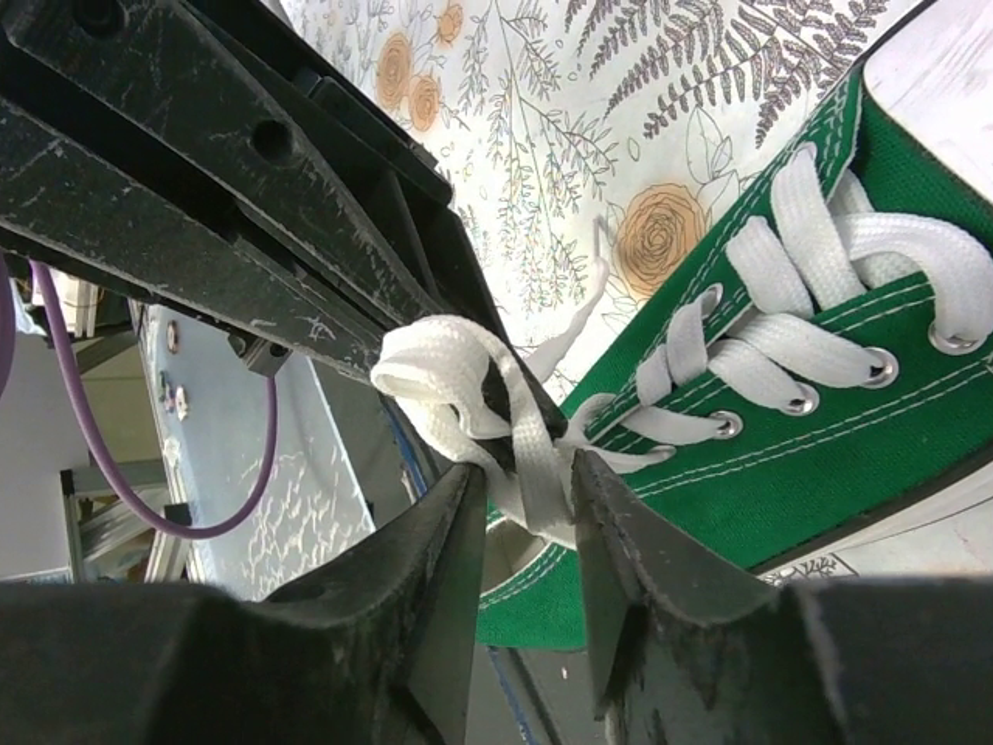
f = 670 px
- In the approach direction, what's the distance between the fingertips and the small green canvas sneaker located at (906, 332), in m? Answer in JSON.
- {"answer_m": 0.010}
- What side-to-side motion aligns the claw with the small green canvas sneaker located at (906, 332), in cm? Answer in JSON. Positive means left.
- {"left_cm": -7.5}
